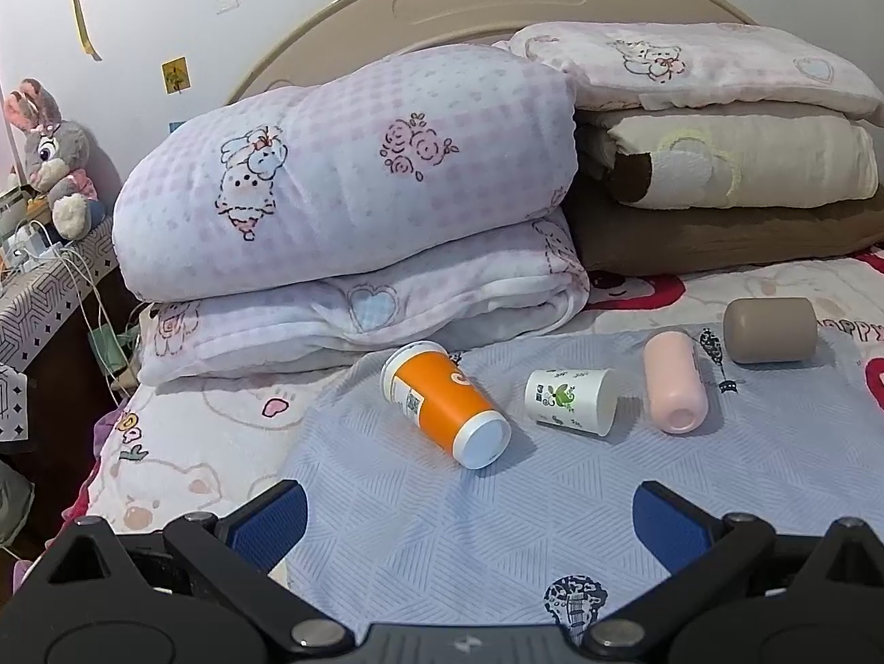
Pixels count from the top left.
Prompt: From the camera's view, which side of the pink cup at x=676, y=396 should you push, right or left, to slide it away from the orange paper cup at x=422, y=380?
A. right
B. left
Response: B

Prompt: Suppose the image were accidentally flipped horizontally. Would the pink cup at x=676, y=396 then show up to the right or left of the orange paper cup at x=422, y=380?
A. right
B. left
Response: B

